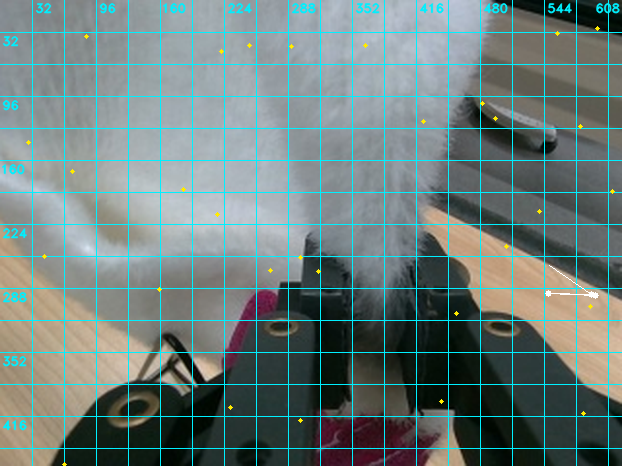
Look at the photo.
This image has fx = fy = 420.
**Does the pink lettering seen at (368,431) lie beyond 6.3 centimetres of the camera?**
yes

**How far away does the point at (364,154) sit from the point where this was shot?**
about 8.0 centimetres

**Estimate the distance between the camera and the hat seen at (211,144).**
about 14.6 centimetres

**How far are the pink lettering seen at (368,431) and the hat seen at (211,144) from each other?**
about 10.2 centimetres

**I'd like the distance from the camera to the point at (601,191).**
about 152.5 centimetres

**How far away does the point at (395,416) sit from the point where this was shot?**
about 9.9 centimetres

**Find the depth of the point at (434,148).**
about 8.0 centimetres

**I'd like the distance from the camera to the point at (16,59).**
about 13.4 centimetres

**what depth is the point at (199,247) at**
about 14.4 centimetres

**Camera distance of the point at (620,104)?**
about 108.9 centimetres

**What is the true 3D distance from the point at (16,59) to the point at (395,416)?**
about 15.2 centimetres

